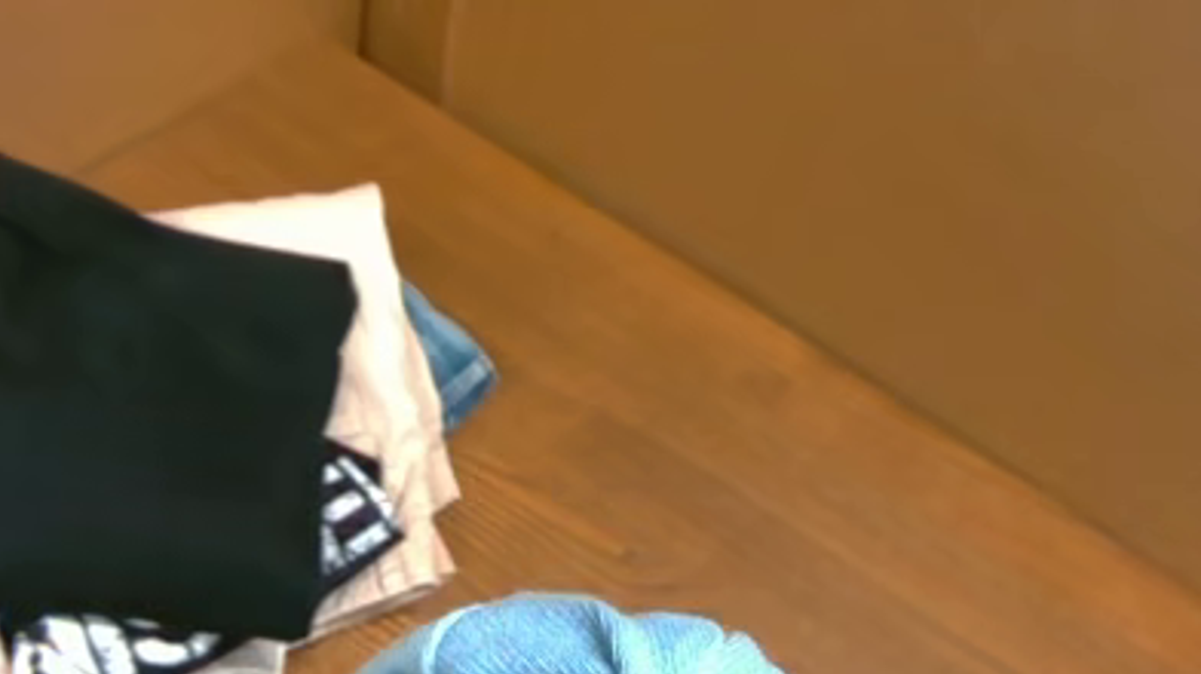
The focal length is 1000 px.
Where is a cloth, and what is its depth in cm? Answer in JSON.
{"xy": [102, 470], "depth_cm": 43.3}
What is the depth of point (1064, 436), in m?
0.736
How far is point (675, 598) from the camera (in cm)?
63.5
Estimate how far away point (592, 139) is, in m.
0.788
